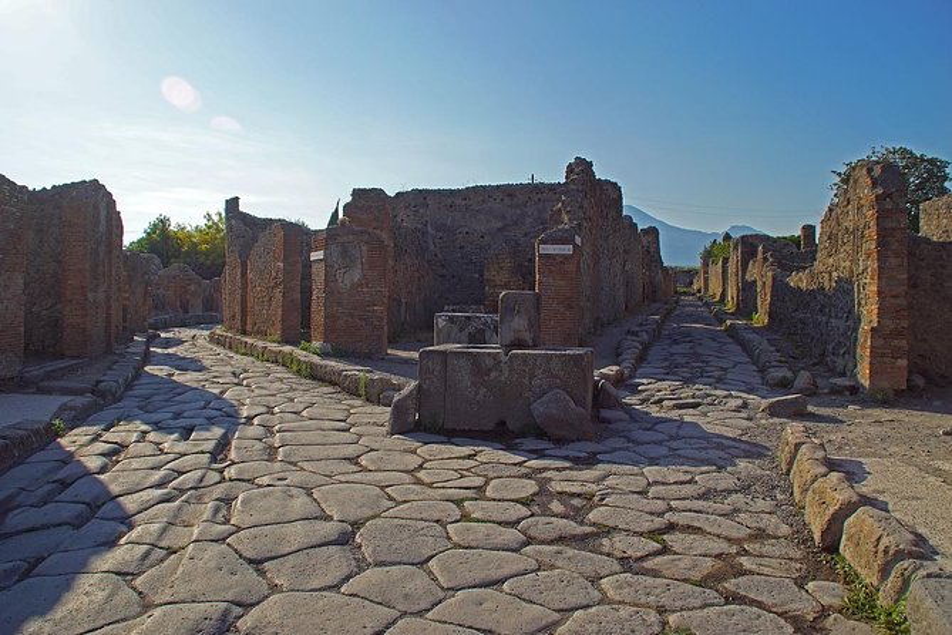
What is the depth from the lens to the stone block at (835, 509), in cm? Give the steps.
Edges: (849, 482), (814, 542)
True size parallel to the image plane ≈ 32.8 cm
Apparent size = √((849 − 814)² + (542 − 482)²) = 69 px
Focal length ≈ 690 px
Depth = focal length × true size / apparent size = 690 × 32.8 / 69 = 328.0 cm
